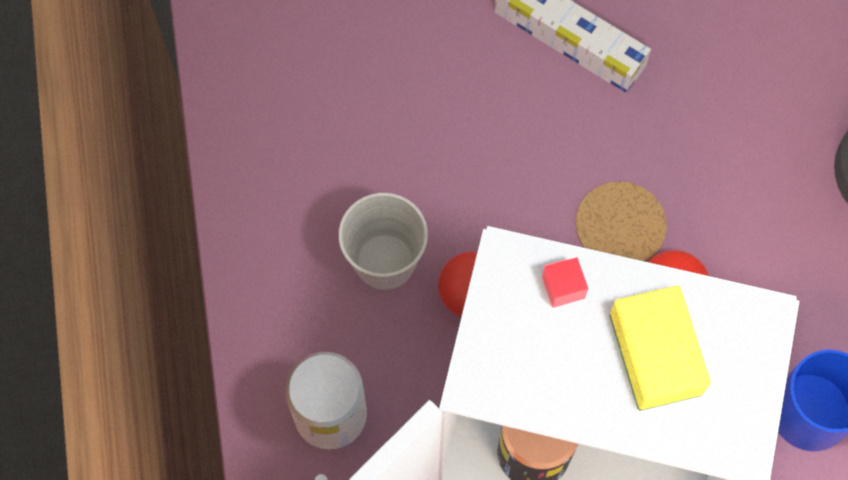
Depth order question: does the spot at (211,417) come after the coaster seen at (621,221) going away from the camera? Yes.
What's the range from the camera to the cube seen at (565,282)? 4.0 feet.
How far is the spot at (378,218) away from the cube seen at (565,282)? 1.2 feet.
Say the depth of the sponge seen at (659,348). 3.9 feet.
